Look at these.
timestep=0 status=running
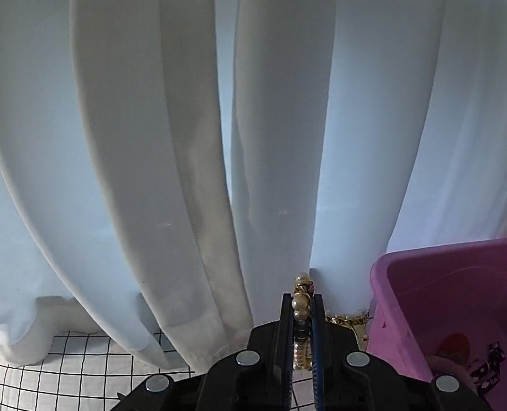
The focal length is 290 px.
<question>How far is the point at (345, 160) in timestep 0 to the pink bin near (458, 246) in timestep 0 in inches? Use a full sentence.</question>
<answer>Going straight from the point at (345, 160) in timestep 0 to the pink bin near (458, 246) in timestep 0 covers 7.6 inches.</answer>
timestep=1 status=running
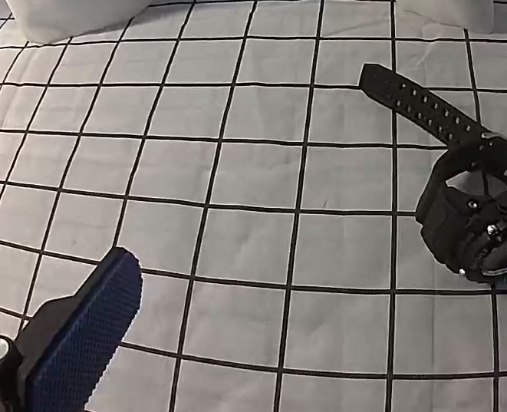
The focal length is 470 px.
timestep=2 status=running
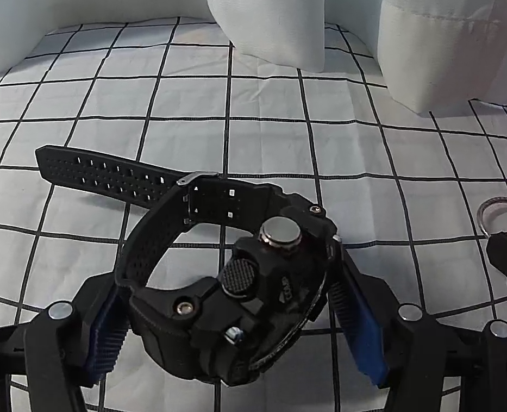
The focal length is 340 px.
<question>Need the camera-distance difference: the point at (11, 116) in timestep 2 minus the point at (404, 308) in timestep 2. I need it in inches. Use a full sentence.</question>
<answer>Along the optical axis, the point at (11, 116) in timestep 2 lies beyond the point at (404, 308) in timestep 2 by 3.9 inches.</answer>
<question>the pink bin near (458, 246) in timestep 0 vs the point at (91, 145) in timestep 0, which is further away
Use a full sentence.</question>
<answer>Of the pink bin near (458, 246) in timestep 0 and the point at (91, 145) in timestep 0, the more distant from the viewpoint is the pink bin near (458, 246) in timestep 0.</answer>
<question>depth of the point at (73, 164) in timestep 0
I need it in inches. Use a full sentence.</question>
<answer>The point at (73, 164) in timestep 0 lies at roughly 9.4 inches from the camera.</answer>
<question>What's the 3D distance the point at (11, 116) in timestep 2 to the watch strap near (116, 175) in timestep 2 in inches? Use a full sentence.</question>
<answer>Taking depth into account, the point at (11, 116) in timestep 2 and the watch strap near (116, 175) in timestep 2 are 4.8 inches apart.</answer>
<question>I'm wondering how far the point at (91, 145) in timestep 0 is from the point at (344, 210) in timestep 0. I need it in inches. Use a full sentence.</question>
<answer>As the crow flies, the point at (344, 210) in timestep 0 to the point at (91, 145) in timestep 0 is 10.8 inches.</answer>
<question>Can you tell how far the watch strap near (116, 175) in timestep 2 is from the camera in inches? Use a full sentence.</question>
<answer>In camera coordinates, the watch strap near (116, 175) in timestep 2 has a depth of 5.4 inches.</answer>
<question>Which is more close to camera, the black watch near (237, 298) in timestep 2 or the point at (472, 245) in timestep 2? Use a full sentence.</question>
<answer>Measured from the camera, the closer of the black watch near (237, 298) in timestep 2 and the point at (472, 245) in timestep 2 is the black watch near (237, 298) in timestep 2.</answer>
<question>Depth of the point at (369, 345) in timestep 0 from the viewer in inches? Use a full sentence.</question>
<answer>The point at (369, 345) in timestep 0 is at a depth of 13.3 inches.</answer>
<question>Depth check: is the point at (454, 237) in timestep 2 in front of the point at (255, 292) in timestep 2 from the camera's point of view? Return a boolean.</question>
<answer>false</answer>
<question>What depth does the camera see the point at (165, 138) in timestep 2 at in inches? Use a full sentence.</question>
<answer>From the lens, the point at (165, 138) in timestep 2 is about 6.9 inches away.</answer>
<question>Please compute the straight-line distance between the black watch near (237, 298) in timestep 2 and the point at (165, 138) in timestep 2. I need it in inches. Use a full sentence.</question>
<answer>The black watch near (237, 298) in timestep 2 and the point at (165, 138) in timestep 2 sit about 4.7 inches from each other.</answer>
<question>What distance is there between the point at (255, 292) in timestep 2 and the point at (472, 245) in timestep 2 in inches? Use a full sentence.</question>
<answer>The 3D distance between the point at (255, 292) in timestep 2 and the point at (472, 245) in timestep 2 comes to 5.2 inches.</answer>
